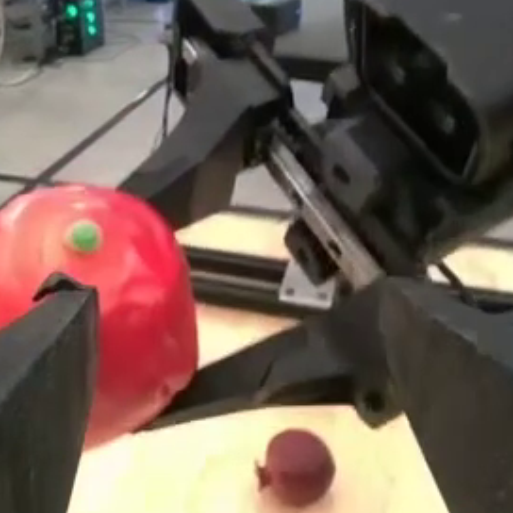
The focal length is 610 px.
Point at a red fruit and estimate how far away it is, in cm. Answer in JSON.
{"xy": [295, 472], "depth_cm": 39.6}
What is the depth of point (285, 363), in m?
0.152
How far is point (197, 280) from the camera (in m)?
0.625
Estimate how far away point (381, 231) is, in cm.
17.1
